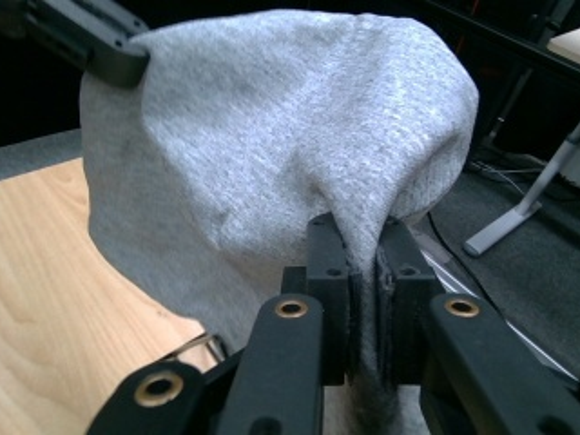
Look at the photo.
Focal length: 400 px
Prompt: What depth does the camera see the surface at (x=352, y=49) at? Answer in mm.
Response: 149 mm

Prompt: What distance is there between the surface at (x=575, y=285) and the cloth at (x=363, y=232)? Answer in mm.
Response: 1630 mm

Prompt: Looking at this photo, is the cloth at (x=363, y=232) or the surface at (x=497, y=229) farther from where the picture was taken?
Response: the surface at (x=497, y=229)

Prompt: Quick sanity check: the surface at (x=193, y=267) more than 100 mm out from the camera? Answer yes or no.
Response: yes

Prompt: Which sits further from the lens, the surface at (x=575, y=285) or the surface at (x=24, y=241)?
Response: the surface at (x=575, y=285)

